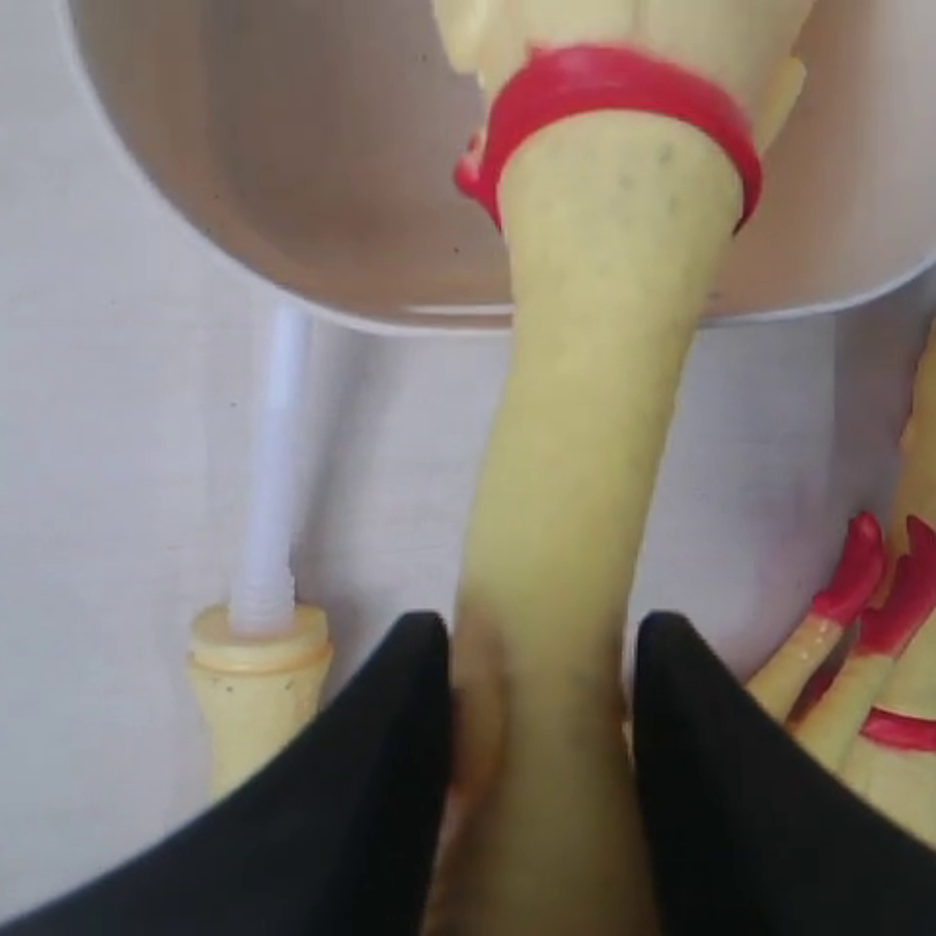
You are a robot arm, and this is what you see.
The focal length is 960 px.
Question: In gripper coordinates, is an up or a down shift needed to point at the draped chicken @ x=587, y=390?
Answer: Up.

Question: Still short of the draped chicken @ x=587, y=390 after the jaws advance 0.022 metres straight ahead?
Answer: No.

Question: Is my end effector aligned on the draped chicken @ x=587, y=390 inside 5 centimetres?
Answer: Yes.

